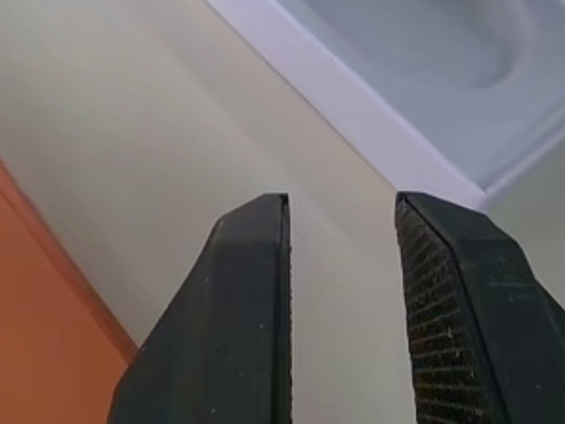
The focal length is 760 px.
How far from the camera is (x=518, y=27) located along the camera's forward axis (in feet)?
0.71

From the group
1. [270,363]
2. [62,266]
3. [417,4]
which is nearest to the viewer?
[270,363]

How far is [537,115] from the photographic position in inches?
7.84

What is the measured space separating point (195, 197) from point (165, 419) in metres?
0.12

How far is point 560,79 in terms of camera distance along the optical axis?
8.21 inches

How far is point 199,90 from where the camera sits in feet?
0.65

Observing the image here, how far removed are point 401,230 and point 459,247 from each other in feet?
0.06

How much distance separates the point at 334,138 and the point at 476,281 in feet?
0.42

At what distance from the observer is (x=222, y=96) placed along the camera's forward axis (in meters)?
0.20

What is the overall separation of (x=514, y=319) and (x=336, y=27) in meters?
0.15

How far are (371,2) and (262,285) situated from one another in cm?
15.8

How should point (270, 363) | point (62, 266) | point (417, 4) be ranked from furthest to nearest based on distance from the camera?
point (417, 4), point (62, 266), point (270, 363)

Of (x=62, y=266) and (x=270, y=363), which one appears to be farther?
(x=62, y=266)

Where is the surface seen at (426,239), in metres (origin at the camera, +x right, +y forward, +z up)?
(0.016, 0.083, -0.003)

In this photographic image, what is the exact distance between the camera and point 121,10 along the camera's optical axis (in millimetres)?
205

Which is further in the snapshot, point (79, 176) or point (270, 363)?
point (79, 176)

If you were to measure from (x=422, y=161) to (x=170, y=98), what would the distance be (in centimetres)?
6.7

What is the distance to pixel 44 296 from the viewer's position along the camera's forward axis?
0.487ft

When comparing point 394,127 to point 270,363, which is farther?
point 394,127

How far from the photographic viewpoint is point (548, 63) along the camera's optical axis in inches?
8.29

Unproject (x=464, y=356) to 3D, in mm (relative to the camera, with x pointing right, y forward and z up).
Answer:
(16, 68, -13)

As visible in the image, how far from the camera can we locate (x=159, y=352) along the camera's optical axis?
69 millimetres

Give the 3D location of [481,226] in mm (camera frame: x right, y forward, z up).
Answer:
(22, 82, -1)
